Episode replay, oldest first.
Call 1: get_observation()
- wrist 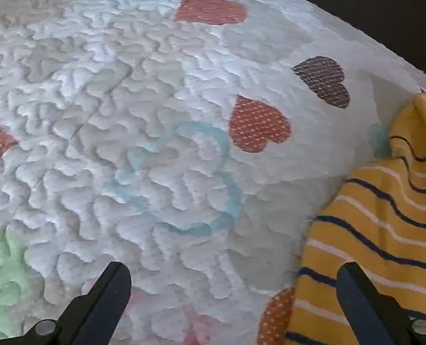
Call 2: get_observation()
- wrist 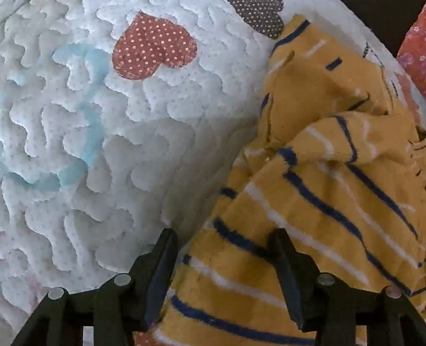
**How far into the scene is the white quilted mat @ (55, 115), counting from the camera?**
That's 4.4 inches.

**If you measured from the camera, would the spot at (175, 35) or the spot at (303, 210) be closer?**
The spot at (303, 210) is the nearer one.

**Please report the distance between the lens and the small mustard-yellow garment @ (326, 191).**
Somewhere near 5.4 inches.

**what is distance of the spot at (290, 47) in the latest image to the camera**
It's 6.5 inches away.

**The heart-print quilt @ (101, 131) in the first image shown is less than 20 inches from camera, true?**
yes

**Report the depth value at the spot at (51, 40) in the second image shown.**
Close to 4.5 inches.

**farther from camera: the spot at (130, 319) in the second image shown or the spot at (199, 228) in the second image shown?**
The more distant is the spot at (199, 228) in the second image shown.

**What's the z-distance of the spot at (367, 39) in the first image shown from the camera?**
Looks like 15.9 inches.

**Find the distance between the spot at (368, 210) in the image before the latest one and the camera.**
The depth is 8.0 inches.

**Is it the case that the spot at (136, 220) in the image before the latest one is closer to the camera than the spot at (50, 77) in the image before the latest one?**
yes

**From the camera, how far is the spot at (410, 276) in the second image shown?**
It's about 5.5 inches away.

